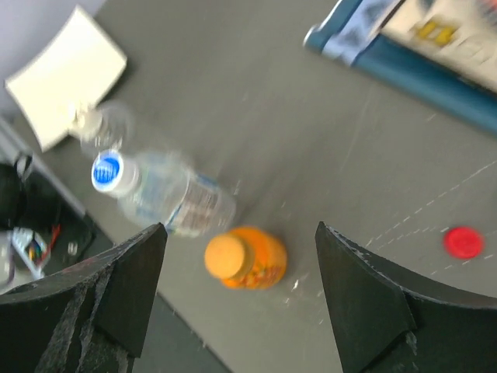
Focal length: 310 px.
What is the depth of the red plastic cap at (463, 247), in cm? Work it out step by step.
Real span ≈ 3.2 cm
Endpoints: (463, 227), (463, 259)
Apparent span = 259 - 227 = 32 px
Distance from the camera = focal length · real span / apparent span = 310 · 3.2 / 32 = 31.0 cm
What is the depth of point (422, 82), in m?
0.354
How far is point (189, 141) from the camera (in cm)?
45.0
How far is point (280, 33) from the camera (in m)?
0.446
